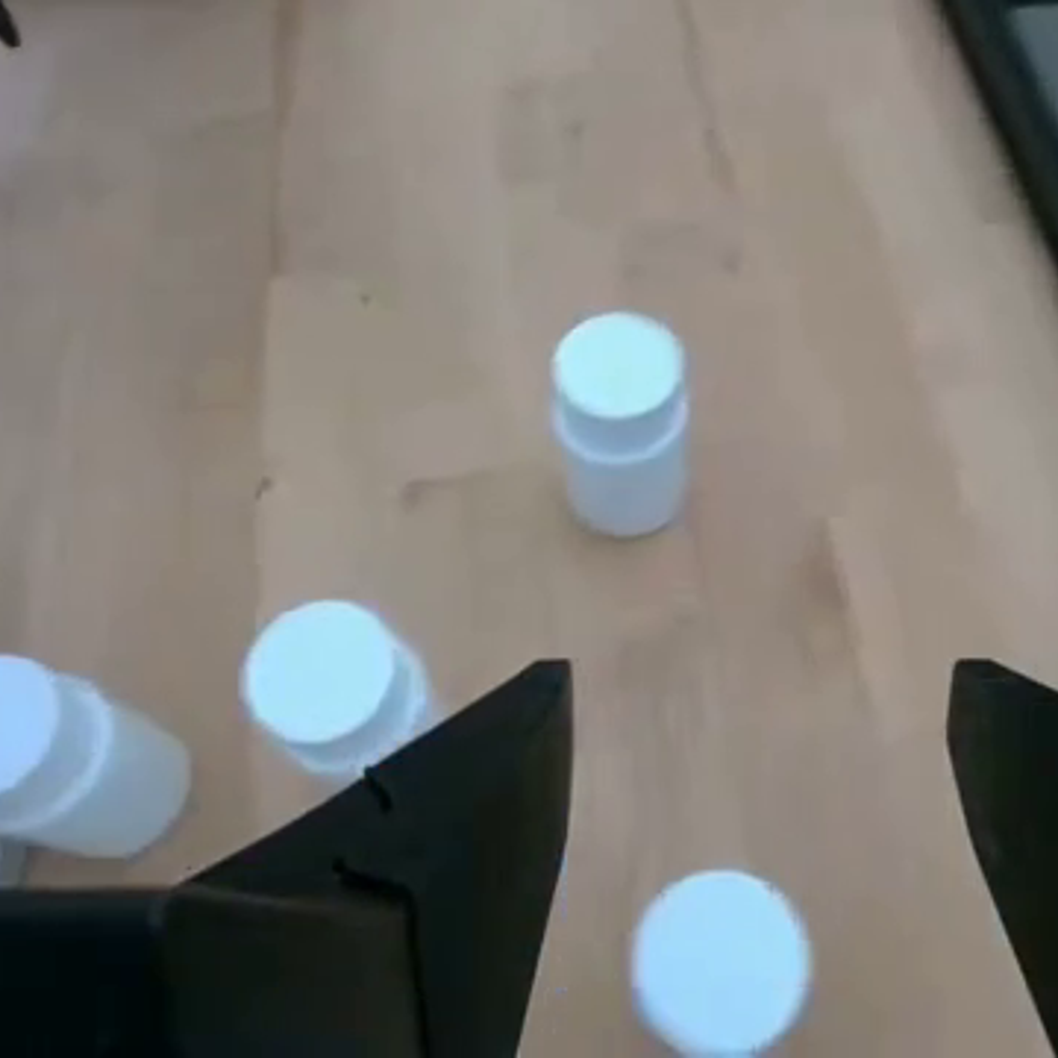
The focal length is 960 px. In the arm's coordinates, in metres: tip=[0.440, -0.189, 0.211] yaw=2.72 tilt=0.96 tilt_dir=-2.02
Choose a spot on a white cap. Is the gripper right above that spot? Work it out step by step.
White cap: pixel (724, 950)
Spot straight below the gripper: (685, 933)
Offset right in the picture: about 0.009 m
Offset up in the picture: about -0.003 m
Picture right, in the arm's axes = (cos(yaw), sin(yaw)) = (cos(2.72), sin(2.72)) = (-0.912, 0.409)
Picture up, in the arm's axes = (-sin(yaw), cos(yaw)) = (-0.409, -0.912)
Move = offset right * picture right + offset up * picture up = 0.009 * (-0.912, 0.409) + (-0.003) * (-0.409, -0.912) = (-0.007, 0.006) m
Goal = tip + move = (0.440, -0.189) + (-0.007, 0.006) = (0.433, -0.183) m
Length of the move = sqrt((-0.007)^2 + 0.006^2) = 0.009 m
Lined up (within 0.02 m)? 0.009 < 0.02, so yes
